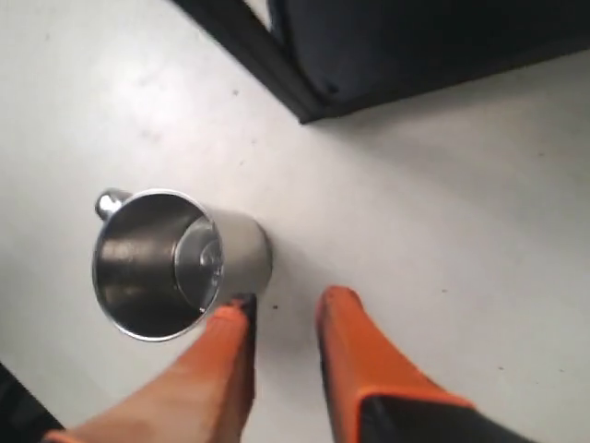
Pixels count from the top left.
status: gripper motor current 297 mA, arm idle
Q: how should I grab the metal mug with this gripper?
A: pinch the rim, one finger inside
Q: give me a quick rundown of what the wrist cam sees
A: A shiny metal mug sits at the left on a pale surface, with its open top facing the camera. A large black object fills part of the top edge. The gripper's orange fingers come in from the bottom, and the image is a bit blurry.
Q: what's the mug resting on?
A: a pale, off-white surface
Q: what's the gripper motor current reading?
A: 297 mA
Q: How far laterally do the gripper fingers have to travel to be aligned with the mug seen at x=171, y=261?
A: 0.084 m to the left
